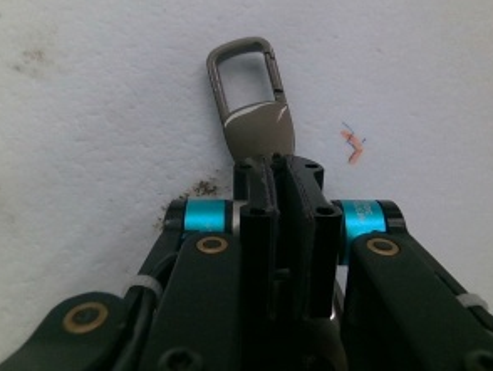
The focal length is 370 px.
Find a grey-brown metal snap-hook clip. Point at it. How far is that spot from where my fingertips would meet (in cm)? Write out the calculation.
Where the fingertips would meet: at (271, 193), depth ≈ 11.4 cm
Grey-brown metal snap-hook clip: at (259, 128), depth ≈ 9.5 cm
Ahead = object depth - fingertip depth = 9.5 - 11.4 = -1.9 cm
Right of the fingertips ≈ -0.5 cm
Down from the fingertips ≈ -1.8 cm
Distance = √(ahead² + right² + down²) = √((-1.9)² + (-0.5)² + (-1.8)²) = 2.7 cm
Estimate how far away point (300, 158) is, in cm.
9.3
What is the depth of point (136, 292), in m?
0.06
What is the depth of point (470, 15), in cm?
13.0
